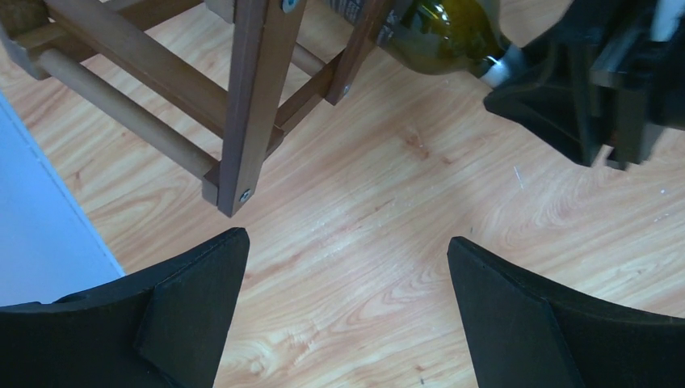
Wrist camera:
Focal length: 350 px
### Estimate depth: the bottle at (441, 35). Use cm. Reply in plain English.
About 20.7 centimeters from the camera.

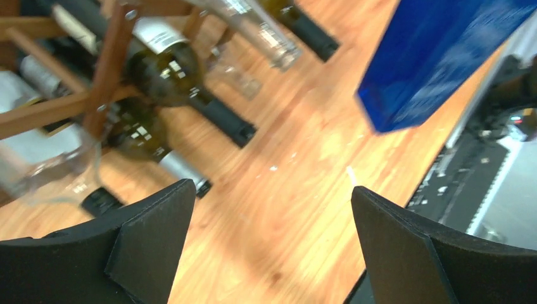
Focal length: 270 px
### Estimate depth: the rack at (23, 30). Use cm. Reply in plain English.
About 27.1 centimeters from the camera.

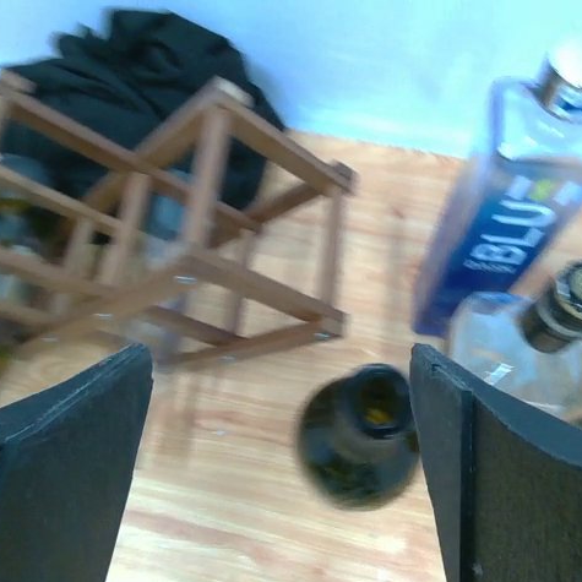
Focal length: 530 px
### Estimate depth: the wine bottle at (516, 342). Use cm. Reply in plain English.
About 28.2 centimeters from the camera.

